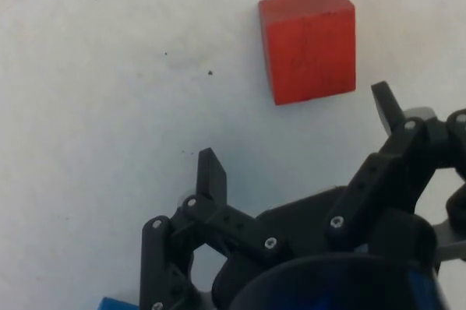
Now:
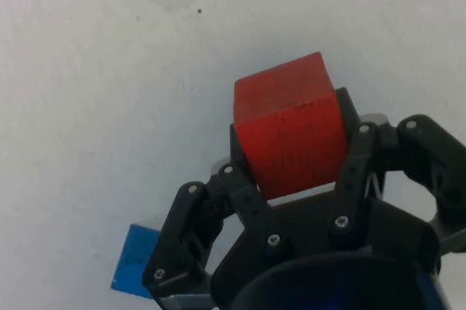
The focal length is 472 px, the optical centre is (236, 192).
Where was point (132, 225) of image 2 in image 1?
[105, 299]
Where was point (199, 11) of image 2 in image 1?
[210, 73]
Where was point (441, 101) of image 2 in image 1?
[453, 177]
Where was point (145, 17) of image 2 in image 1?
[147, 75]
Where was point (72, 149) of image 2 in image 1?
[43, 214]
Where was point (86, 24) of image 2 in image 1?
[78, 78]
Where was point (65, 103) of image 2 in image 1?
[41, 164]
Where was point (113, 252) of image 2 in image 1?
out of view
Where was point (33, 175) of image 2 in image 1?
out of view
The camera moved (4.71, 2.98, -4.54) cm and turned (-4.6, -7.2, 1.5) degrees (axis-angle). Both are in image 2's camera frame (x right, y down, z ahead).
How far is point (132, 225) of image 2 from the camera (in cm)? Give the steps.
Same point in image 1: (105, 299)
Lens distortion: small
With the camera's turn undone = (105, 299) rotated by (4.6, 7.2, -1.5) degrees = (171, 260)
Disparity in x = 171 - 132 = 39 px
Pixels from centre = 171 - 236 = -65 px
Depth = (focal length · move right - pixels from centre · move ahead) / disparity = (472 · 4.71 - (-65) · (-4.54)) / 39 = (2223.12 - 295.1) / 39 = 1928.02 / 39 = 49.4 cm
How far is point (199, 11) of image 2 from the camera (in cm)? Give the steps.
Same point in image 1: (210, 73)
Lens distortion: small
With the camera's turn undone = (210, 73) rotated by (4.6, 7.2, -1.5) degrees = (266, 32)
Disparity in x = 266 - 199 = 67 px
Pixels from centre = 266 - 236 = 30 px
Depth = (focal length · move right - pixels from centre · move ahead) / disparity = (472 · 4.71 - 30 · (-4.54)) / 67 = (2223.12 - (-136.2)) / 67 = 2359.32 / 67 = 35.2 cm
